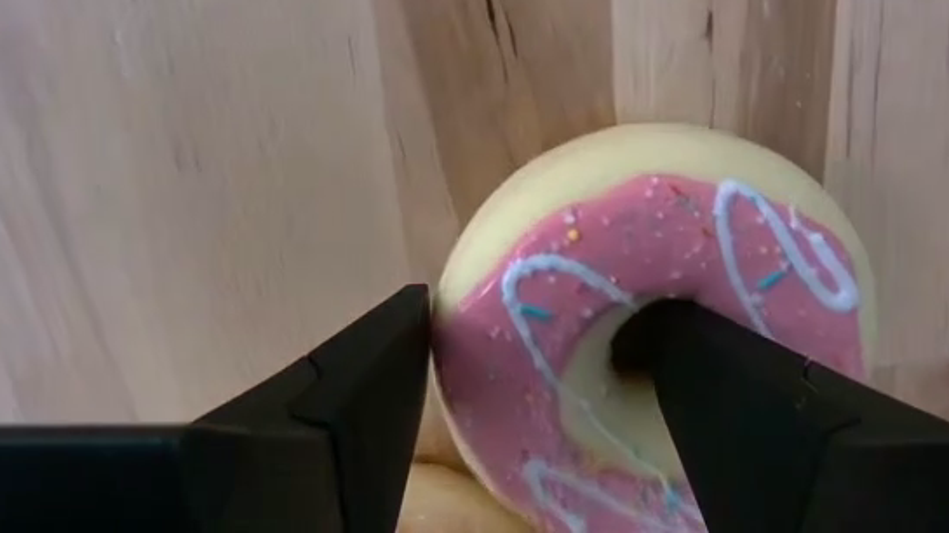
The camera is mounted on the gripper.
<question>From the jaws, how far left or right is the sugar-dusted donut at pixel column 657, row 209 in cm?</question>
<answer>1.6 cm right</answer>
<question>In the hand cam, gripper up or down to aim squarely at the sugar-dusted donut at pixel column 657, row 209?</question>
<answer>Up</answer>
